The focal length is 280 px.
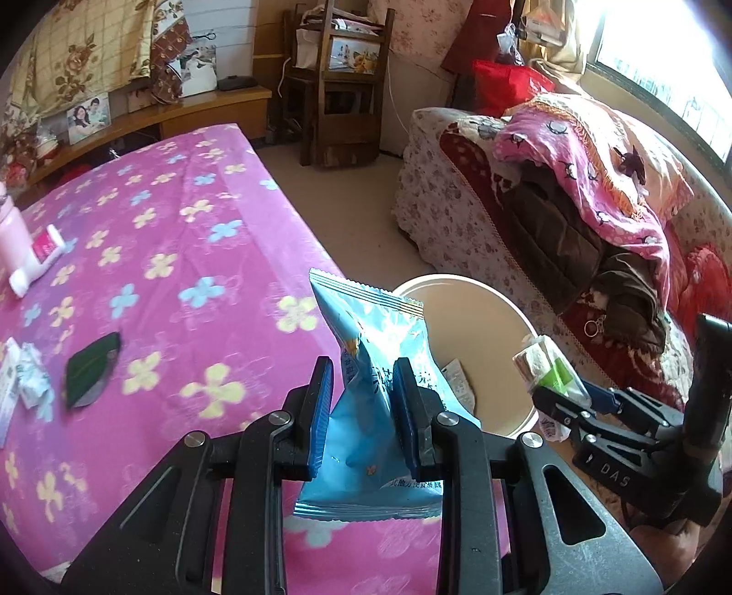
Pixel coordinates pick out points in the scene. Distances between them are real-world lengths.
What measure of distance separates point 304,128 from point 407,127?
1.916 ft

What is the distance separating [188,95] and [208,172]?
1.227 metres

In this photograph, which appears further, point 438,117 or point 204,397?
point 438,117

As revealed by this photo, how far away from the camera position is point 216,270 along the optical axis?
0.255m

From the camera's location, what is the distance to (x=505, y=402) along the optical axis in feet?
1.326

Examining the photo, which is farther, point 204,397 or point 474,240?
point 474,240

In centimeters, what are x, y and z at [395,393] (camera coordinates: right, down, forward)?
(1.3, 3.6, 10.2)

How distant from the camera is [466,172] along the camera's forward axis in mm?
618

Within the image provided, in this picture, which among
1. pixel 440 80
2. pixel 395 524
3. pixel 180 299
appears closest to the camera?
pixel 395 524

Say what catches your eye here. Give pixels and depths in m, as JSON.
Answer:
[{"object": "blue snack wrapper", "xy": [373, 366], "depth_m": 0.109}, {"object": "table", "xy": [192, 256], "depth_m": 0.261}, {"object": "counter", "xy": [160, 256], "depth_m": 0.254}]

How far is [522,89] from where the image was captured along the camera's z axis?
61.2 cm

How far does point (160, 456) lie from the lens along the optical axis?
0.459 feet

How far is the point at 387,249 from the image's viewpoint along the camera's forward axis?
1.004m

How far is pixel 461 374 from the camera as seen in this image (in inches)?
20.51

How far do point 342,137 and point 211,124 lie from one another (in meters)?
0.656

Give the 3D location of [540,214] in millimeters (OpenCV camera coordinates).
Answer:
(371, -176, 482)

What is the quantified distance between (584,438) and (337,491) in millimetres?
141

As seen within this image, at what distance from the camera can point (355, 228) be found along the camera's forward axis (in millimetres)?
1056
